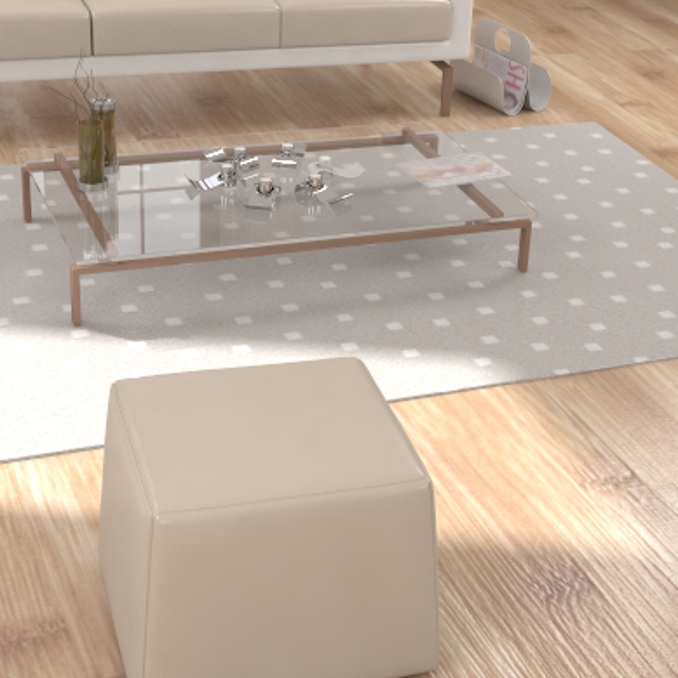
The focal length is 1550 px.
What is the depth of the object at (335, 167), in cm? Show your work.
Edges: (306, 167), (365, 168)
Real span ≈ 15.6 cm
Span in the image = √((365 - 306)² + (168 - 167)²) = 59 px
Distance from the camera = focal length · real span / span in the image = 1550 · 15.6 / 59 = 409.8 cm
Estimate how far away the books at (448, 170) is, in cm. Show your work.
Edges: (401, 166), (509, 174)
Real span ≈ 29.7 cm
Span in the image = √((509 - 401)² + (174 - 166)²) = 108 px
Distance from the camera = focal length · real span / span in the image = 1550 · 29.7 / 108 = 426.2 cm
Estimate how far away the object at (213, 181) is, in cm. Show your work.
Edges: (190, 185), (240, 171)
Real span ≈ 13.2 cm
Span in the image = √((240 - 190)² + (185 - 171)²) = 52 px
Distance from the camera = focal length · real span / span in the image = 1550 · 13.2 / 52 = 393.5 cm
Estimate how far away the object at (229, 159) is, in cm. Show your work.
Edges: (206, 152), (260, 165)
Real span ≈ 14.7 cm
Span in the image = √((260 - 206)² + (165 - 152)²) = 56 px
Distance from the camera = focal length · real span / span in the image = 1550 · 14.7 / 56 = 406.9 cm
